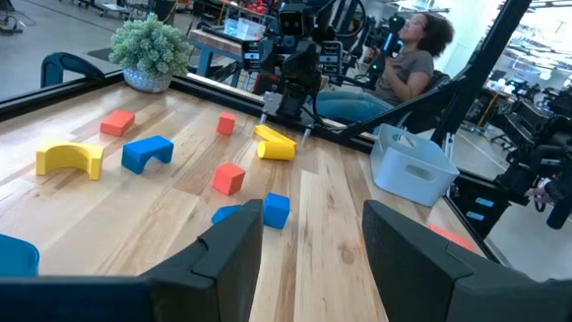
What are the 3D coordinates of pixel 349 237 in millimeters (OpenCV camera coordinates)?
(85, 104, 431)

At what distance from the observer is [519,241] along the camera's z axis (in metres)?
2.554

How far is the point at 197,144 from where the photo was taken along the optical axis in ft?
1.759

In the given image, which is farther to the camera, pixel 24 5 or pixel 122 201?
pixel 24 5

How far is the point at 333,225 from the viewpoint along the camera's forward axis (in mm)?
444

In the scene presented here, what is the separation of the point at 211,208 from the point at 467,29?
453.7 centimetres

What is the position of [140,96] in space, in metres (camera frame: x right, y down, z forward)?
(-0.291, -0.130, 0.638)

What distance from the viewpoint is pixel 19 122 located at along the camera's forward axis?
426mm

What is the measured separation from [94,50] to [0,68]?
1.098 meters

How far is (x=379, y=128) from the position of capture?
28.93 inches

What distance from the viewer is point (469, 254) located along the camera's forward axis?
6.9 centimetres

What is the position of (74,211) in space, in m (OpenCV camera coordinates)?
(-0.214, 0.051, 0.322)

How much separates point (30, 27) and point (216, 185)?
4.234 metres

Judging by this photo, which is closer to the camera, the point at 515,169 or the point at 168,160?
the point at 168,160

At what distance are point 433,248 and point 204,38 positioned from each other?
1.790 m

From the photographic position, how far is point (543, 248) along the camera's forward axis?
8.457 ft

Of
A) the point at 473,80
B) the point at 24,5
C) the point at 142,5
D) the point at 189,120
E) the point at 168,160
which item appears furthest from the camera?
the point at 142,5

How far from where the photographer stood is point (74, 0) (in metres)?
4.936

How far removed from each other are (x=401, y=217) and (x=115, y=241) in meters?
0.297

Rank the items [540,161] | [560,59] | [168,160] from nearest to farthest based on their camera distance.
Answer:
[168,160] < [540,161] < [560,59]

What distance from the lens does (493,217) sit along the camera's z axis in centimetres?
81.2

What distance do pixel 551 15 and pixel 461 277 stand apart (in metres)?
5.060
